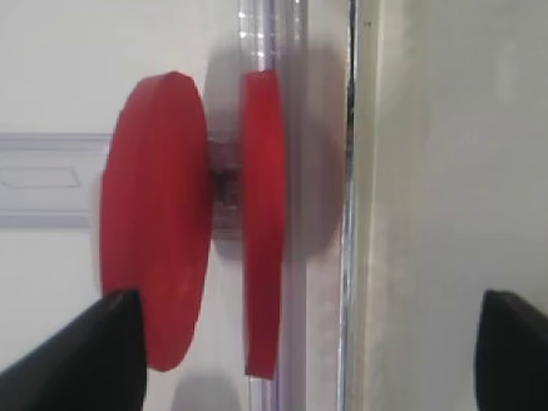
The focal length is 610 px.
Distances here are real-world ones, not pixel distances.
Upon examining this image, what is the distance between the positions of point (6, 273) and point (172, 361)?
104 millimetres

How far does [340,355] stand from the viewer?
9.24 inches

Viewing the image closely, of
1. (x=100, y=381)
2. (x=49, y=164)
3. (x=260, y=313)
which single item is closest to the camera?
(x=100, y=381)

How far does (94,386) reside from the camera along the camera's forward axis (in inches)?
3.90

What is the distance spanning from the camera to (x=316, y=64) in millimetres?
201

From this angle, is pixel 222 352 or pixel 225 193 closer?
pixel 225 193

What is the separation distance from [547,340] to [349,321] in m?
0.138

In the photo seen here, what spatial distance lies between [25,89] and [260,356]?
128mm

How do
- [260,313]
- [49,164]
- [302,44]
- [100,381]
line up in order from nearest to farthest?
[100,381], [260,313], [302,44], [49,164]

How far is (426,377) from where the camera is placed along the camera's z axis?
236 mm

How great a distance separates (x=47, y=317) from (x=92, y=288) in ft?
0.072

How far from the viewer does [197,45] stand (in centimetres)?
20.3

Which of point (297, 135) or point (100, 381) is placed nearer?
point (100, 381)

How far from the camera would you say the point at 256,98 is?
149 mm

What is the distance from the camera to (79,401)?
0.308ft

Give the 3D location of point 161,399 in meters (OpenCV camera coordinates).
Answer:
(-0.044, 0.076, 0.251)

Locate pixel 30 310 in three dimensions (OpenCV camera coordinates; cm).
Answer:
(-9.2, 3.9, 24.2)

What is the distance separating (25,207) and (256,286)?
126 millimetres

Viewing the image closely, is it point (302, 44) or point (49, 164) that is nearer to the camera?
point (302, 44)

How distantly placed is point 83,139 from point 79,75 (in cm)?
2.2

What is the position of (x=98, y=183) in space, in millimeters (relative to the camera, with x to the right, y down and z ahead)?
(-62, -8, 223)

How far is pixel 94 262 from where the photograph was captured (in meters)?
0.233

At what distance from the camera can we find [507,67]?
0.640ft
